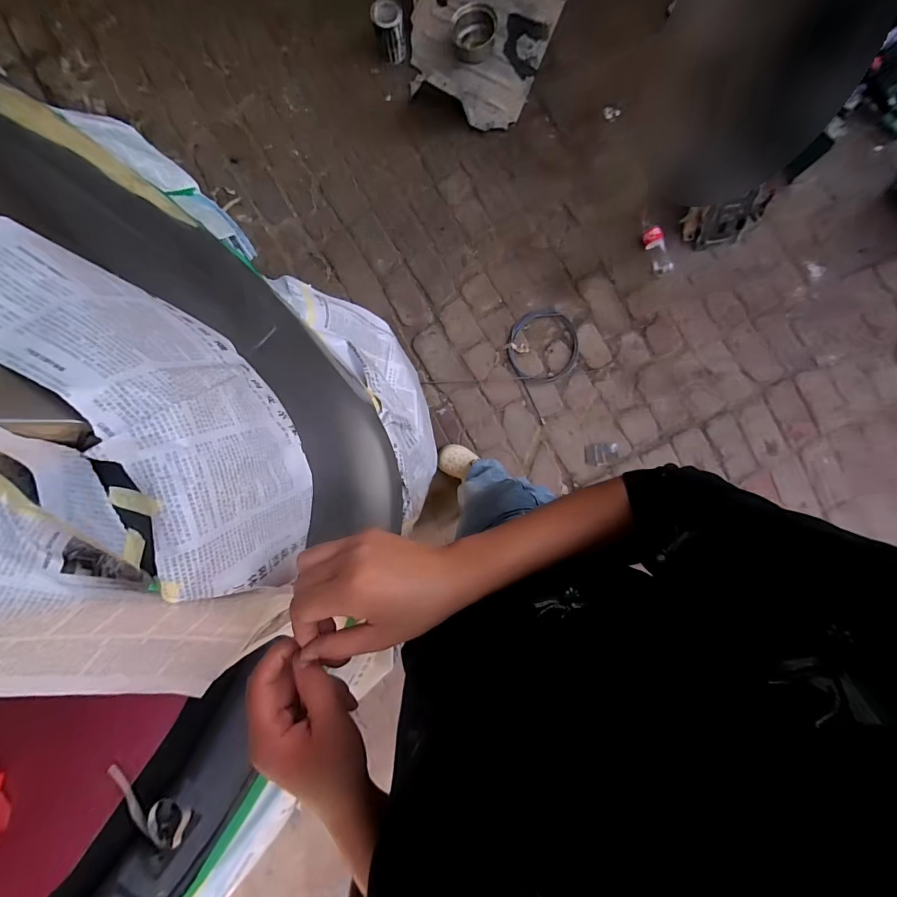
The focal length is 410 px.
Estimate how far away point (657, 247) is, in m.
1.376
